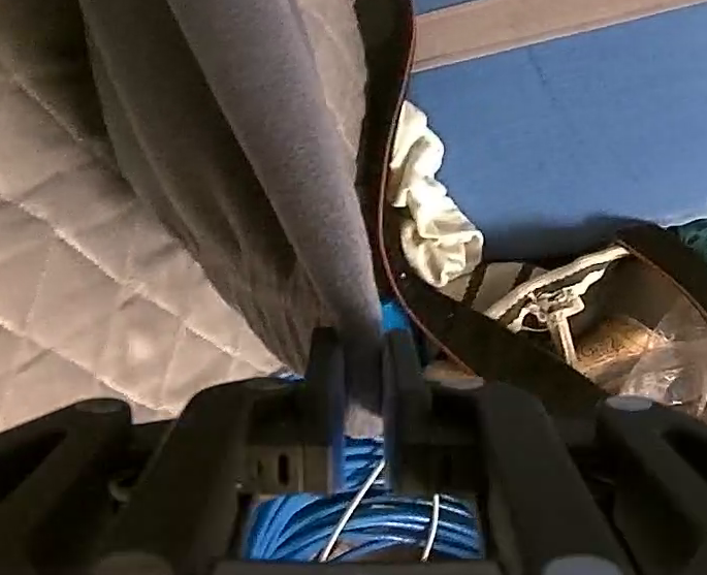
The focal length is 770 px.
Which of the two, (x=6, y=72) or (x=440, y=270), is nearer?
(x=6, y=72)

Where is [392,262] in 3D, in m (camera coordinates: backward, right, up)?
(-0.532, 0.027, 0.017)

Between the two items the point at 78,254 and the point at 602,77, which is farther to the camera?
the point at 602,77

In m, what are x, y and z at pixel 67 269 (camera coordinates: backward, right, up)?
(-0.299, -0.117, 0.005)

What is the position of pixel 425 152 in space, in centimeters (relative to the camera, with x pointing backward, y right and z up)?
(-53.6, 5.1, 9.5)

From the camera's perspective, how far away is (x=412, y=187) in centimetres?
51.8

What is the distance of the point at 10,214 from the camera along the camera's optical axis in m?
0.273

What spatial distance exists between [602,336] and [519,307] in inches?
3.04

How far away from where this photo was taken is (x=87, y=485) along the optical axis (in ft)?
0.239

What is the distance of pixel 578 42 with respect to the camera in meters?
0.532

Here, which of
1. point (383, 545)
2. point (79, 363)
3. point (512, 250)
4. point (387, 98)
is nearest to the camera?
point (79, 363)

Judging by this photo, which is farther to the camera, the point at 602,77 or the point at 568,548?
the point at 602,77

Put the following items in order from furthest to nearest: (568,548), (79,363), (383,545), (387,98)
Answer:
(387,98), (383,545), (79,363), (568,548)

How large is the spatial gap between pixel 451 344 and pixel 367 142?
0.498 feet

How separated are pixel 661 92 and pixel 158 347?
415 mm

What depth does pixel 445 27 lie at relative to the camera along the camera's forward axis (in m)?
0.541

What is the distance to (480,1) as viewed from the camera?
1.742 feet

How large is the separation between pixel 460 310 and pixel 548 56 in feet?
0.651

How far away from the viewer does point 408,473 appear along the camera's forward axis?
0.316ft

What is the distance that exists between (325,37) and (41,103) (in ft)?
0.784

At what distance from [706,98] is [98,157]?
1.492ft

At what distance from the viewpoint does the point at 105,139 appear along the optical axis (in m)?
0.322

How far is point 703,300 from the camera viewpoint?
53.4cm
